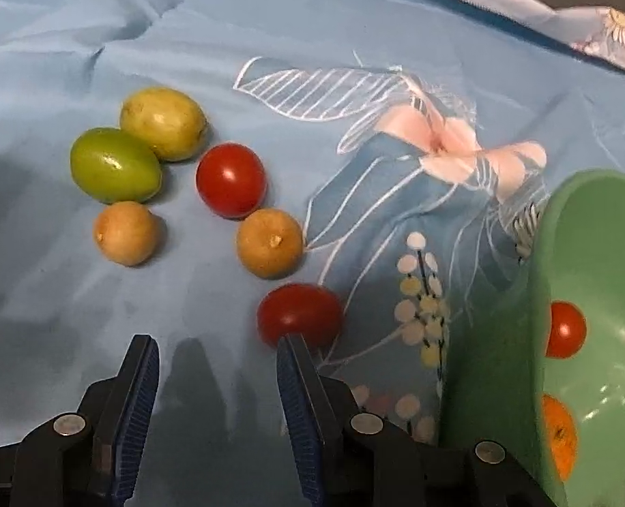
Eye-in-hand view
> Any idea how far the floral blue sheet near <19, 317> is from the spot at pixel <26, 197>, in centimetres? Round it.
7 cm.
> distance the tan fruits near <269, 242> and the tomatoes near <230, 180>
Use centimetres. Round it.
3 cm.
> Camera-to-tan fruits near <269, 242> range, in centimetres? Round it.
16 cm.
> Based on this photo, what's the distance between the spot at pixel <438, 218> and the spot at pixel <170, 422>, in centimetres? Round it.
13 cm.
